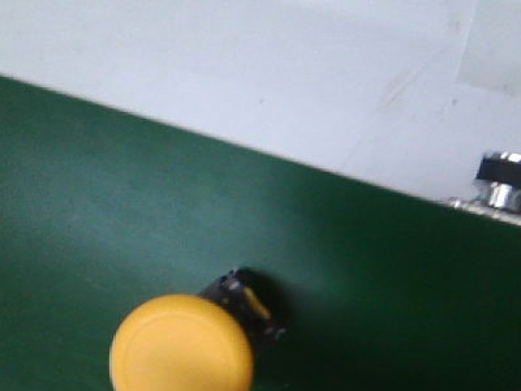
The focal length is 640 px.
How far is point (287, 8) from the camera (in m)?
0.297
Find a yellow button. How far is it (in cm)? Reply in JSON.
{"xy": [180, 359], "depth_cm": 16.5}
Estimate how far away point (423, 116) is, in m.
0.293
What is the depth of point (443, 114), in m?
0.292
